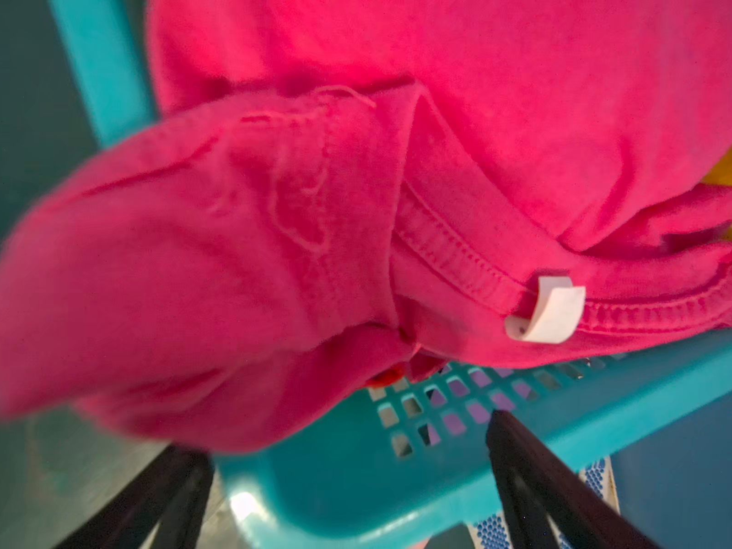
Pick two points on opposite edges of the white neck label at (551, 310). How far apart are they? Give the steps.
Physical size ≈ 2.3 cm
Edge pixels: (526, 342), (572, 285)
Apparent size = sqrt((572 - 526)^2 + (342 - 285)^2) = 73 px
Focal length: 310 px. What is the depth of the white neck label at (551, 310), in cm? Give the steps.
Depth = focal length * physical size / apparent size = 310 * 2.3 / 73 = 9.8 cm
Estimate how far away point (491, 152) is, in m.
0.090
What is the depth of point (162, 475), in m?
0.070
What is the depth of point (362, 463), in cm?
10.3
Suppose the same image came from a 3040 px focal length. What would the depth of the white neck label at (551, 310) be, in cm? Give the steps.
Depth = focal length * physical size / apparent size = 3040 * 2.3 / 73 = 95.8 cm
